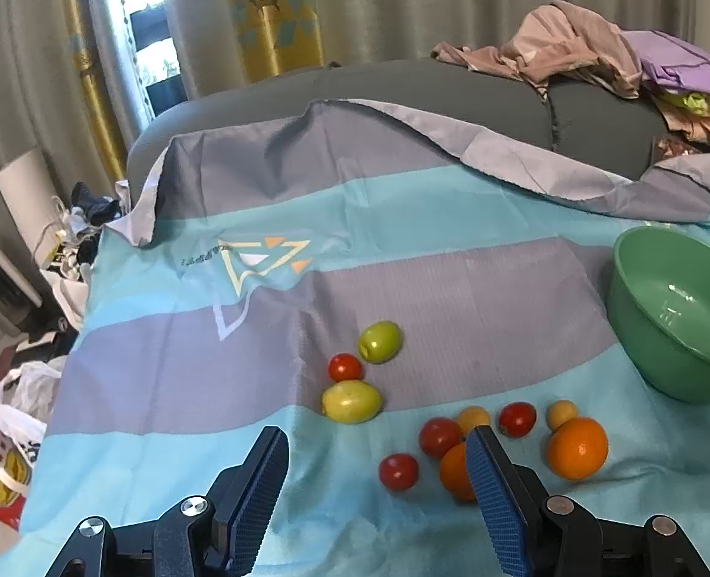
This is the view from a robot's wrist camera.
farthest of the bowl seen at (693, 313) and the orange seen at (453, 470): The bowl.
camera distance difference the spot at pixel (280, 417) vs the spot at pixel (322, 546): 8.5 cm.
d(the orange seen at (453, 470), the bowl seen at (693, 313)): 34.7 cm.
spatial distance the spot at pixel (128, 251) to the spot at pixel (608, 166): 84.2 cm.
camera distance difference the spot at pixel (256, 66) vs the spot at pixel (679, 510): 71.4 cm.
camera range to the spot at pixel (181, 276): 47.0 cm.
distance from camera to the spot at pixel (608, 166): 55.1 cm.
